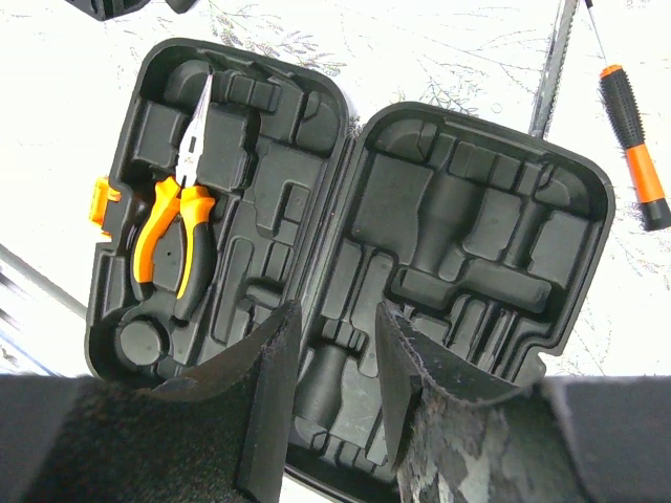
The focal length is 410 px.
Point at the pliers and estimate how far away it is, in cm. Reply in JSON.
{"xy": [194, 204], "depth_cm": 26.8}
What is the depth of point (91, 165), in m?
0.313
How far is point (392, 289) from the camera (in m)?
0.258
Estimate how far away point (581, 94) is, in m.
0.234
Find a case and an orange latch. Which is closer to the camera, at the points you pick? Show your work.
Case: at (459, 219), depth ≈ 24.6 cm
Orange latch: at (103, 193), depth ≈ 30.5 cm
Depths: 24.6 < 30.5
Closer: case
